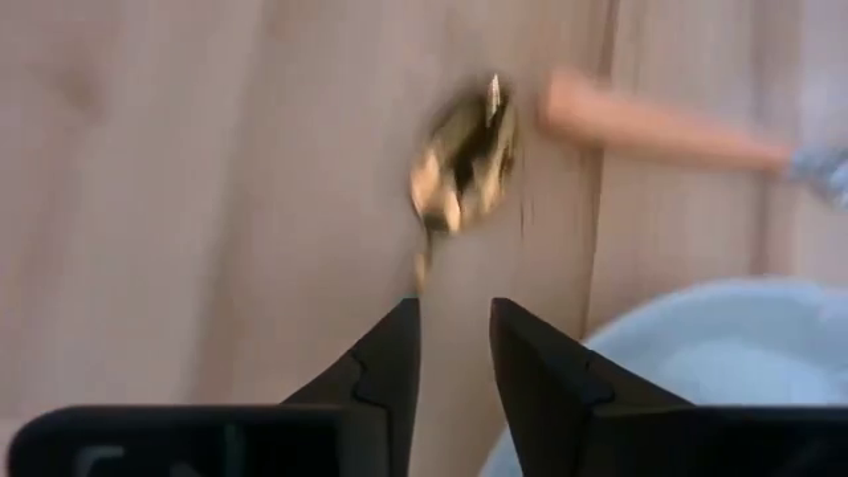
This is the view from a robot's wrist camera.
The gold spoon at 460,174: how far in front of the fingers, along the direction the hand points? Still 2.0 inches.
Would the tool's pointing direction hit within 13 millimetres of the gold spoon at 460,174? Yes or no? no
